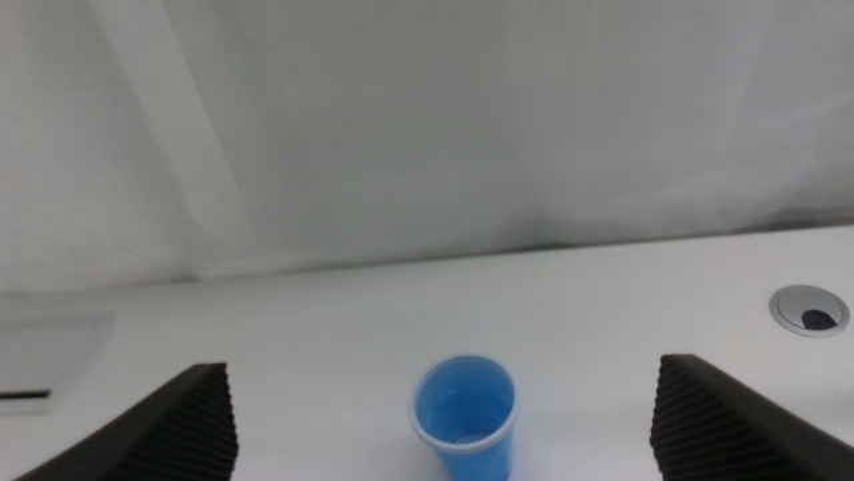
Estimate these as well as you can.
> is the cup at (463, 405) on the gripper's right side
Yes.
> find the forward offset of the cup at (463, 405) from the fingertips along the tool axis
269mm.
